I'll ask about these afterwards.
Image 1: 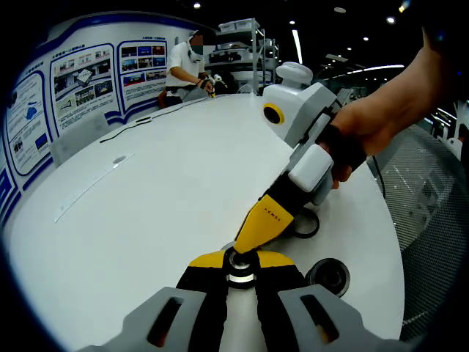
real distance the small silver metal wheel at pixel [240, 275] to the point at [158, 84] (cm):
273.9
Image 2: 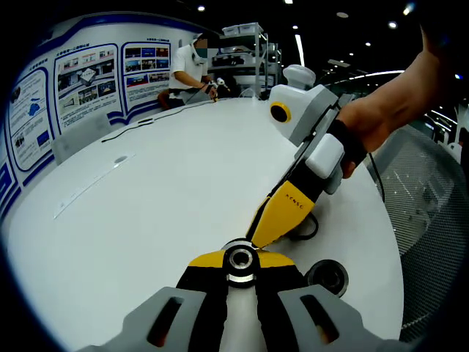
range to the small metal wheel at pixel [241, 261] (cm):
12.2
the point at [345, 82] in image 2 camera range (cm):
400.4
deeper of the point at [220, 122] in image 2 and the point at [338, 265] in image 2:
point at [220, 122] in image 2
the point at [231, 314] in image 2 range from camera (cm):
9.1
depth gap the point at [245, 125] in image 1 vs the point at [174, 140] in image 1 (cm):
7.8
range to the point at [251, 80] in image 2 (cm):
227.5
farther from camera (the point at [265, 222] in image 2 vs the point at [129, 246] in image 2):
point at [129, 246] in image 2
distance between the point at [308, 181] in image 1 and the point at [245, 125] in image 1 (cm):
41.5
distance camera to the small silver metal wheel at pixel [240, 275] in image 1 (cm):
10.5
